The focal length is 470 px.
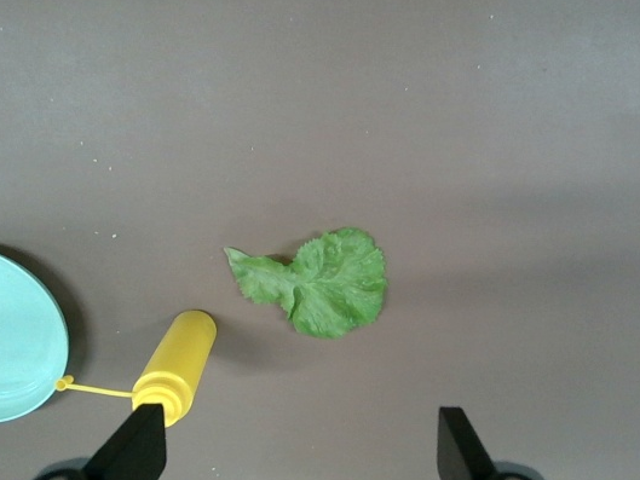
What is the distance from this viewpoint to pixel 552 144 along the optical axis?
1.511 feet

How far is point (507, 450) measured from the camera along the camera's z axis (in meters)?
0.545

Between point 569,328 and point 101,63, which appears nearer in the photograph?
point 101,63

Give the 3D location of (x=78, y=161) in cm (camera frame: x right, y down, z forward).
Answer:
(-23.8, -7.7, 46.8)

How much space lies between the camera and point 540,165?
466 millimetres

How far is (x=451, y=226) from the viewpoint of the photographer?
481mm

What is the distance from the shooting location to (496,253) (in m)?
0.487

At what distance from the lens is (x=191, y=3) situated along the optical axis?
433mm

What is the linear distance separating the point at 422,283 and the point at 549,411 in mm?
225

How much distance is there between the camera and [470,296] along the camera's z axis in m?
0.499

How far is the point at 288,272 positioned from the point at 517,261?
24.2 centimetres

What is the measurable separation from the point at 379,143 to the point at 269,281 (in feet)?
0.583

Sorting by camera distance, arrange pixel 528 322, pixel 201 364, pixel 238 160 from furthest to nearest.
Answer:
pixel 528 322
pixel 238 160
pixel 201 364

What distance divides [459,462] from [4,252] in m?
0.521

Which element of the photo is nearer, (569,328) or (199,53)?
(199,53)

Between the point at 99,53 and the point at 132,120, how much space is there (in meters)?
0.065

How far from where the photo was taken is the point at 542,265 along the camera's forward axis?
0.490m

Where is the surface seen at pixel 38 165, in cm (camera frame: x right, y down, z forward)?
(-27.8, -7.4, 46.9)

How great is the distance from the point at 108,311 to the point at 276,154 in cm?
24.7

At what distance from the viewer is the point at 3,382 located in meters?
0.520

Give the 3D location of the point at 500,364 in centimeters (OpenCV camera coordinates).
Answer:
(20.3, 14.1, 51.7)

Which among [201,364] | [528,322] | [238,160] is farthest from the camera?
[528,322]

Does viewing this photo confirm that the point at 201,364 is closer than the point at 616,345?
Yes
